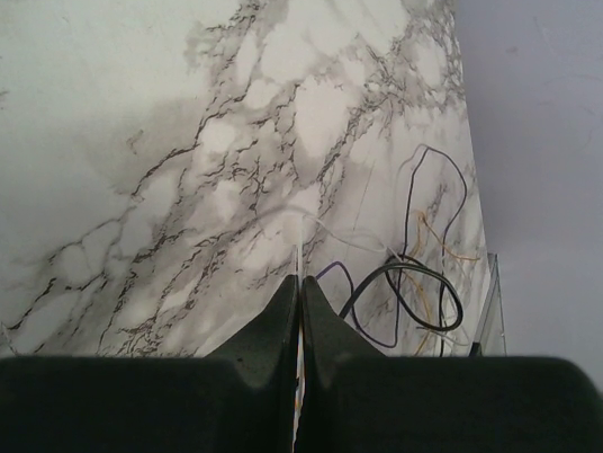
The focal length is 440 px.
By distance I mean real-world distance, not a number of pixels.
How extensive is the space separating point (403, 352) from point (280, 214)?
7.55 inches

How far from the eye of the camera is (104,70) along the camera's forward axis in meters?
0.139

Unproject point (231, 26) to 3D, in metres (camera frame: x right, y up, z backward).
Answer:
(-0.031, 0.087, -0.191)

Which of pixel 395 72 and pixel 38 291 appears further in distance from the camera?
pixel 395 72

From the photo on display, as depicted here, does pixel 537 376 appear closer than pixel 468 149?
Yes

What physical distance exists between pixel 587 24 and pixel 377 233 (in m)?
0.463

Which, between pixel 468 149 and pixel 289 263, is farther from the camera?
pixel 468 149

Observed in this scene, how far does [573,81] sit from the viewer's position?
579 millimetres

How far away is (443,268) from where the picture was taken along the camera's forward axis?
1.484ft

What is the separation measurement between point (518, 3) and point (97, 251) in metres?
0.631

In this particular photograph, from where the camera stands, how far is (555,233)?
670 mm

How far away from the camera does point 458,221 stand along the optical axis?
51.3 centimetres

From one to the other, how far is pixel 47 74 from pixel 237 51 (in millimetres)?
90

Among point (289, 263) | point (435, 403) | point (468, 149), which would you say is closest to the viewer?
point (435, 403)

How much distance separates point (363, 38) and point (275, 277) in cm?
19.3

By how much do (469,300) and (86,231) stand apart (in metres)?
0.503

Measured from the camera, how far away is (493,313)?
689 mm

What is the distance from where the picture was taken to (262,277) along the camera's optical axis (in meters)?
0.202

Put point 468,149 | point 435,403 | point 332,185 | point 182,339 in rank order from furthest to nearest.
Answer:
1. point 468,149
2. point 332,185
3. point 182,339
4. point 435,403

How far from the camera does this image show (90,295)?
132 mm

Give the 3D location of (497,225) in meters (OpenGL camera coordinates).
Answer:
(0.317, 0.001, -0.707)

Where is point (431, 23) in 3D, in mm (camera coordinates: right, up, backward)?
(136, 212, -457)

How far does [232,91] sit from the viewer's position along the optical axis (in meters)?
0.190
